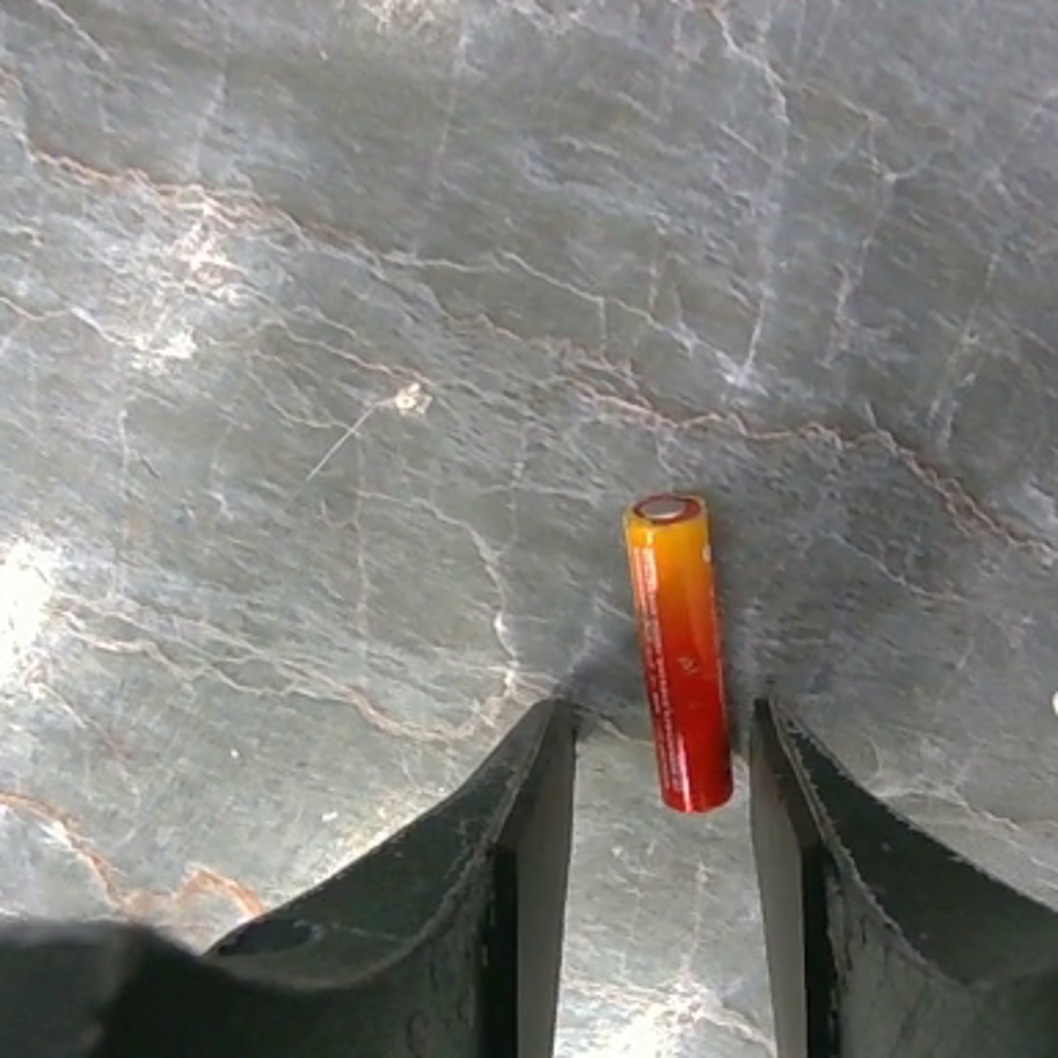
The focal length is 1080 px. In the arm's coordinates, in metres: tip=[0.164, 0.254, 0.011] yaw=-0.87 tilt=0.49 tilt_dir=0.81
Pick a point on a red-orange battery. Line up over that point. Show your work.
Red-orange battery: at (679, 654)
Where the gripper would land: (656, 725)
Offset right in the image ≈ 0.003 m
Offset up in the image ≈ 0.013 m
Image right, in the arm's axes = (cos(yaw), sin(yaw)) = (cos(-0.87), sin(-0.87)) = (0.645, -0.764)
Image up, in the arm's axes = (-sin(yaw), cos(yaw)) = (0.764, 0.645)
Move = offset right * image right + offset up * image up = 0.003 * (0.645, -0.764) + 0.013 * (0.764, 0.645) = (0.012, 0.006) m
New position = tip + move = (0.164, 0.254) + (0.012, 0.006) = (0.176, 0.260) m
Length of the move = sqrt(0.012^2 + 0.006^2) = 0.013 m
Lined up already (within 0.02 m)? 0.013 < 0.02, so yes
